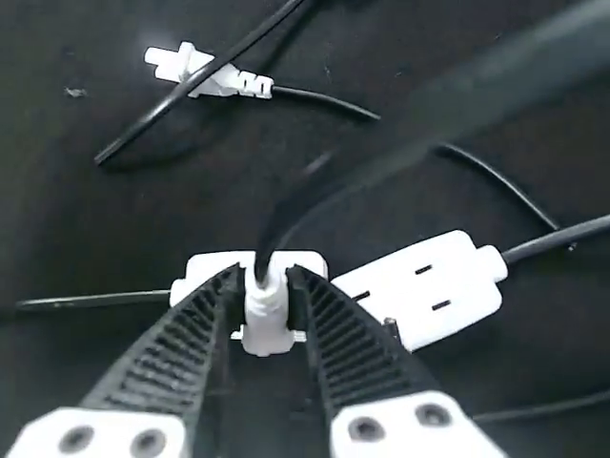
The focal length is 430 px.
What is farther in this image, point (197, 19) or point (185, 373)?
point (197, 19)

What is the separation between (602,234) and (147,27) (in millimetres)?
210

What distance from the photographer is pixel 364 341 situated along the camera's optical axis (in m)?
0.099

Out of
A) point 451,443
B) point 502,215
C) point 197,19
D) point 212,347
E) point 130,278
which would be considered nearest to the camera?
point 451,443

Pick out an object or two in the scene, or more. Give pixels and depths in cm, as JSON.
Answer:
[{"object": "white plug", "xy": [260, 320], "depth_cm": 12.2}, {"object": "white outlet block", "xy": [202, 268], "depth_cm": 15.3}]

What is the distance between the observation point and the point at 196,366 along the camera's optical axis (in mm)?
90

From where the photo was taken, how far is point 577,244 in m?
0.146

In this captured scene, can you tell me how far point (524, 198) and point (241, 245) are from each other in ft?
0.342

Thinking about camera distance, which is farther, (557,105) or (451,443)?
(557,105)

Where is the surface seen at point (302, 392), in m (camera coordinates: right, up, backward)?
(0.001, -0.059, -0.151)

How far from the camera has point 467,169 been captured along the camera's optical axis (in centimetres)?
16.0

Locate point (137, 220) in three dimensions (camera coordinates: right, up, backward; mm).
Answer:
(-68, 0, -182)

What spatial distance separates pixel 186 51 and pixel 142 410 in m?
0.142

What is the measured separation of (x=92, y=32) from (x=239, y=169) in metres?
0.111

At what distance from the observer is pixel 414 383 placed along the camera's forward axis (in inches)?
3.39

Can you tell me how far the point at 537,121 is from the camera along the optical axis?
0.160 metres

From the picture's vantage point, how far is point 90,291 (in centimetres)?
17.9

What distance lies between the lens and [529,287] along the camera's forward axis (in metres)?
0.145
